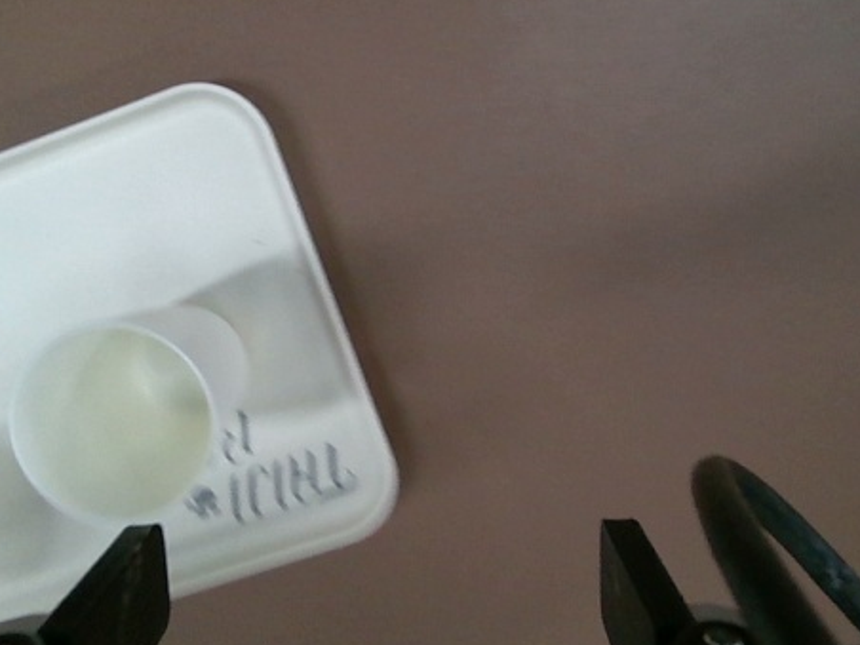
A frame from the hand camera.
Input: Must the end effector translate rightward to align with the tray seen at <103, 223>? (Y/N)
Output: N
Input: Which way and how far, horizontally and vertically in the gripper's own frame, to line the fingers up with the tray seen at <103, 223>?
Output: left by 13.8 cm / up by 5.8 cm
